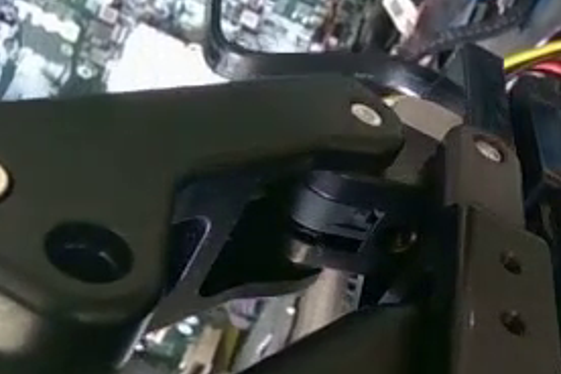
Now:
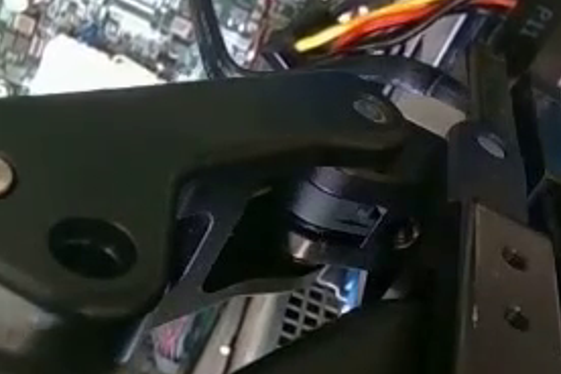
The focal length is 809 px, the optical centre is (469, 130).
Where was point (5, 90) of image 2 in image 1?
[90, 71]
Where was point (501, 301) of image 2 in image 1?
on the gripper
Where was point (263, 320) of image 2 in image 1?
[326, 292]
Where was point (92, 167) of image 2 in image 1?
on the gripper
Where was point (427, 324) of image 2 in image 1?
on the gripper
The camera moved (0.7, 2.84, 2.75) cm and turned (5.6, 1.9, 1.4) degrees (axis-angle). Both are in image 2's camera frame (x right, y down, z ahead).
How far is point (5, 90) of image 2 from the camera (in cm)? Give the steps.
Same point in image 1: (90, 71)
Lens distortion: small
Without the rotation = (90, 71) rotated by (-5.6, -1.9, -1.4) degrees = (57, 160)
Disparity in y = 160 - 90 = 70 px
Pixels from centre = 160 - 130 = 30 px
Depth = (focal length * move down - pixels from centre * move ahead) / disparity = (809 * 2.84 - 30 * 2.75) / 70 = (2297.56 - 82.5) / 70 = 2215.06 / 70 = 31.6 cm
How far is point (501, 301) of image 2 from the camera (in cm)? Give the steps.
Same point in image 1: it moves with the camera, so can't triangulate
Depth ~ 8.7 cm
